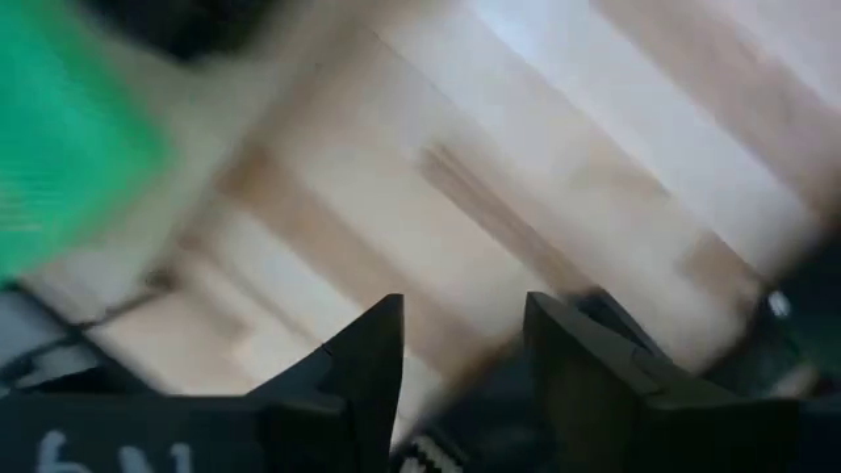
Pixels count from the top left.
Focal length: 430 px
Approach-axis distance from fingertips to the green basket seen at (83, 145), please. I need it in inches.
5.8 in from the fingertips.
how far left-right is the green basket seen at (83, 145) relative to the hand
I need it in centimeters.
It's 20.3 cm to the left.
